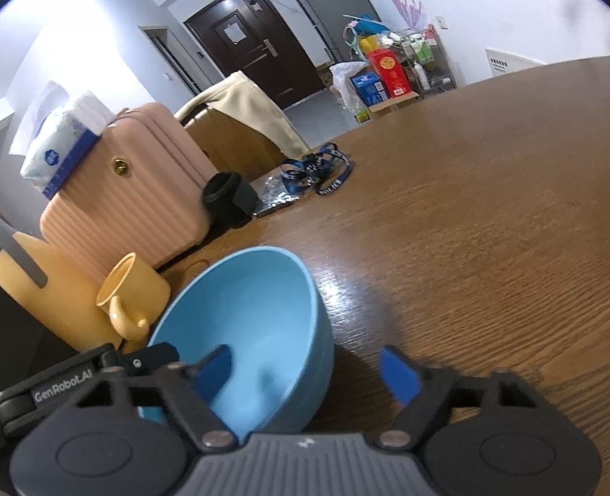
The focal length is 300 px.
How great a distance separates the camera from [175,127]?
1.411 feet

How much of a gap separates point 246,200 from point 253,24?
4.548 m

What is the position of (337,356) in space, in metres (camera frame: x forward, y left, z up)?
(0.208, -0.023, -0.078)

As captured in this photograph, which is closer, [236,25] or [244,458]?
[244,458]

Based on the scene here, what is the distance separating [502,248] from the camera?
192 millimetres

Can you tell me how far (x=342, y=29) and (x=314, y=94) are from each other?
2079 mm

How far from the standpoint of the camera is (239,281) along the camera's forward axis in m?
0.229

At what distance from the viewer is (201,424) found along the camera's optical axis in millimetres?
57

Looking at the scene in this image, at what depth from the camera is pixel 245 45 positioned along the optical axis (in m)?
3.728

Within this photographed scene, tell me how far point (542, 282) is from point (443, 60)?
1.955 m

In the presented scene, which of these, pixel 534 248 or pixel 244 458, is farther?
pixel 534 248

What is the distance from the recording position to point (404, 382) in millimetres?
92

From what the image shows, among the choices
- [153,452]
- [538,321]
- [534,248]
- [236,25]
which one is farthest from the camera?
[236,25]

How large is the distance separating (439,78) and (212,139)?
1.712 meters

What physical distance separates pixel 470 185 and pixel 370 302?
0.501ft

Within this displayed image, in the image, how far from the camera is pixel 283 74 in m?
4.058

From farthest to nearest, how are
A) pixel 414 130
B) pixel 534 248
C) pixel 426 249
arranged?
pixel 414 130
pixel 426 249
pixel 534 248

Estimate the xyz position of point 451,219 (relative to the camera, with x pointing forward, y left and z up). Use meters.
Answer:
(0.238, -0.125, 0.027)

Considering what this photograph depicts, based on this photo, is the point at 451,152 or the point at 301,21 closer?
the point at 451,152

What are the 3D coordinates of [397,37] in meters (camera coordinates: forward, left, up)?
(1.475, -0.558, 1.323)

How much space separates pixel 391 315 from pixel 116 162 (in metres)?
0.391

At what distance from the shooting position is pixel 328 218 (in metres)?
0.332

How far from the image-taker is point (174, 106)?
247.2 centimetres
